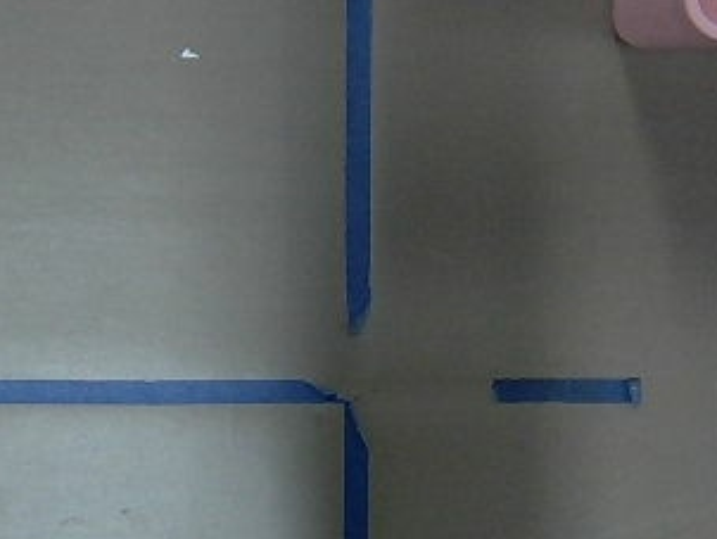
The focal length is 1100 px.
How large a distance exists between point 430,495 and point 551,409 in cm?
6.1

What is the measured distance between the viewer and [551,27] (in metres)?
0.443

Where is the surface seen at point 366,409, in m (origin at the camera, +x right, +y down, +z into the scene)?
(0.003, 0.058, 0.453)

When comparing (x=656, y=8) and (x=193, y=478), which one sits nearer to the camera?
(x=656, y=8)

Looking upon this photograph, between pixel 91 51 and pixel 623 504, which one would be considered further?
pixel 623 504

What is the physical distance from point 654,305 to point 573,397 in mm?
50

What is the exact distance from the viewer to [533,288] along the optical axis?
1.485ft

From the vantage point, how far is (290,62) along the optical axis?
437 millimetres

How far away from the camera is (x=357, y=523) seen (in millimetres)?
457

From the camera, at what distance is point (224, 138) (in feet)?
1.437

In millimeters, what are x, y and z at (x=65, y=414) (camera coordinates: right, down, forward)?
(-120, 60, 445)

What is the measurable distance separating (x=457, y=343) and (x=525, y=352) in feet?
0.093

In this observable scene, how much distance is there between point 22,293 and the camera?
438 mm

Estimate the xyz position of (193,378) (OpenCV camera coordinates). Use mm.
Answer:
(-68, 45, 447)

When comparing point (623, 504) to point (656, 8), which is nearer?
point (656, 8)

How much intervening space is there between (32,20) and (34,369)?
14.0 centimetres

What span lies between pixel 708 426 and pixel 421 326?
12.6 cm

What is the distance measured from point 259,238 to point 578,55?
5.72 inches

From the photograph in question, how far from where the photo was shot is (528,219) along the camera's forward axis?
17.70 inches

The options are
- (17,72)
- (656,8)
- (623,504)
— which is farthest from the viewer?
(623,504)

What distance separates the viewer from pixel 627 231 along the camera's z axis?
0.453 m

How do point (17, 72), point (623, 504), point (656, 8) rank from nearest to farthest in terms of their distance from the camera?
point (656, 8), point (17, 72), point (623, 504)

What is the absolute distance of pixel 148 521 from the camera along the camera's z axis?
0.451 meters
